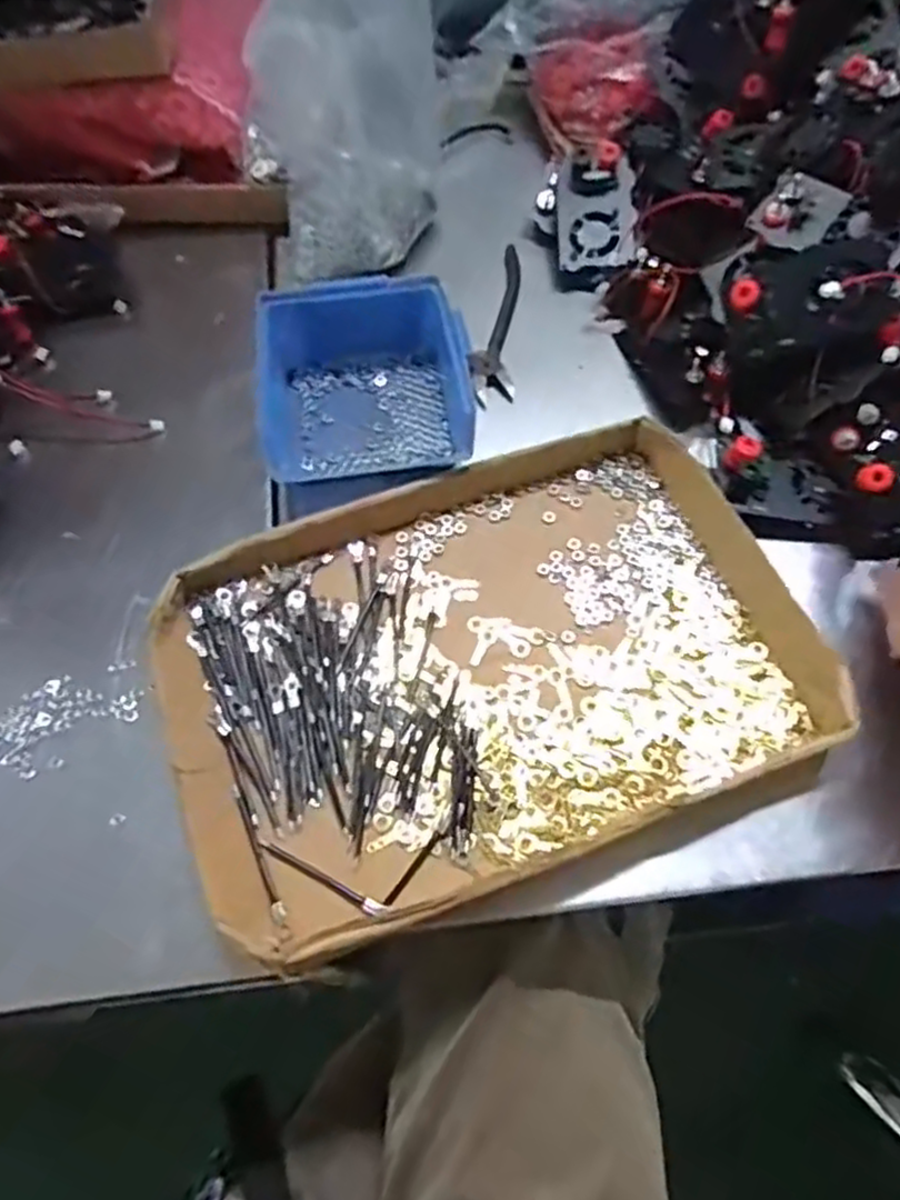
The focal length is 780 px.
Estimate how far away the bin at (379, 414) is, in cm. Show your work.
Endpoints: (358, 277), (358, 498)
Actual size ≈ 14.4 cm
Size in pixels = 498 − 277 = 221 px
Distance = focal length × actual size ÷ size in pixels = 780 × 14.4 ÷ 221 = 50.8 cm
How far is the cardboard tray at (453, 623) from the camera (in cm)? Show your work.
Endpoints: (186, 831), (813, 622)
Actual size ≈ 36.5 cm
Size in pixels = √((813 − 186)² + (831 − 622)²) = 661 px
Distance = focal length × actual size ÷ size in pixels = 780 × 36.5 ÷ 661 = 43.1 cm
